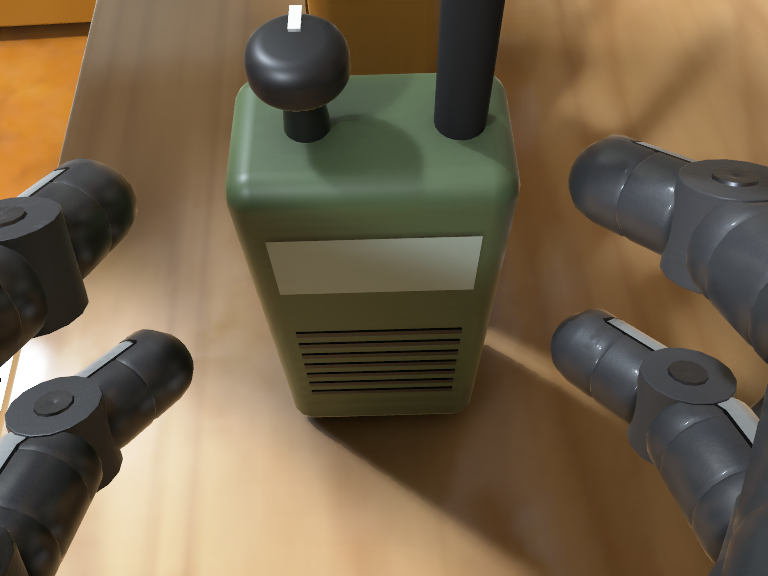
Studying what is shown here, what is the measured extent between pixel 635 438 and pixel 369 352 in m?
0.072

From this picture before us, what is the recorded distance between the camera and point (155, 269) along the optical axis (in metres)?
0.254

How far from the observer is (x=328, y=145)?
0.427 feet

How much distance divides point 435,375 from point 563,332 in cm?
5.9

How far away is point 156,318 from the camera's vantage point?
24.3 centimetres

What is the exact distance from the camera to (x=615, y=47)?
0.310 metres

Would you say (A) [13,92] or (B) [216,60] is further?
(A) [13,92]

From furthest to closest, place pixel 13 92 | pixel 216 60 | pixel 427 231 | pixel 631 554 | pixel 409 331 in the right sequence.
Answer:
pixel 13 92 → pixel 216 60 → pixel 631 554 → pixel 409 331 → pixel 427 231

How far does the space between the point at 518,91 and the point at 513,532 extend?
0.595ft

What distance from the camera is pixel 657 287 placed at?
246mm

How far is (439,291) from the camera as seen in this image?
15.4 centimetres

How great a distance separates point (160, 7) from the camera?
329 mm

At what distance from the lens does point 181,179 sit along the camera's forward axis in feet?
0.903

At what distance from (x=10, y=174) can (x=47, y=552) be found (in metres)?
1.499

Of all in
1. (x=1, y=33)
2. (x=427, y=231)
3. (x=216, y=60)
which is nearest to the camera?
(x=427, y=231)

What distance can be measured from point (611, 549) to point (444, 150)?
0.136 meters

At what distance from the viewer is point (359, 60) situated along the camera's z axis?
0.178 m

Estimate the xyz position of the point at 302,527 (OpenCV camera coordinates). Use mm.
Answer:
(-24, 71, 206)

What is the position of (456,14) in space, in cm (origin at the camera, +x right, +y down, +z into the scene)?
(1.1, -4.2, 10.7)

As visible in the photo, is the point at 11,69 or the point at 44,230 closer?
the point at 44,230

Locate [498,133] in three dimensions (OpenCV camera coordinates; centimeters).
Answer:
(2.2, -2.9, 13.2)

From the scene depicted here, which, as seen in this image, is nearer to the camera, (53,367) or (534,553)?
(534,553)
